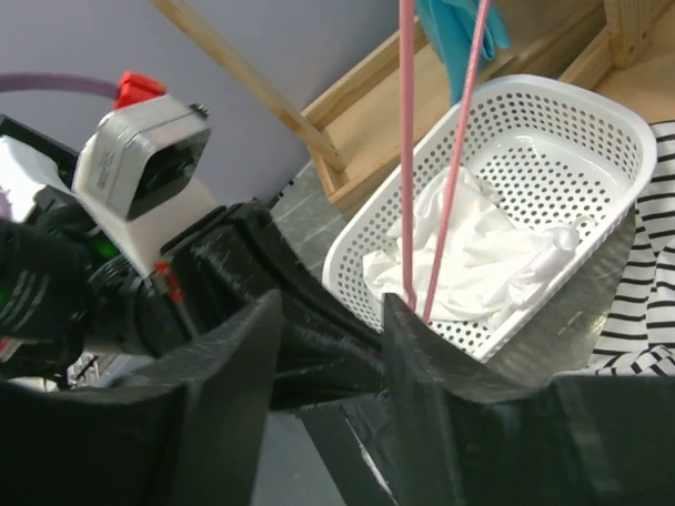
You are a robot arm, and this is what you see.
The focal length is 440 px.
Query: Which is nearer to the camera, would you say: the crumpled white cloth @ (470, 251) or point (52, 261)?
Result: point (52, 261)
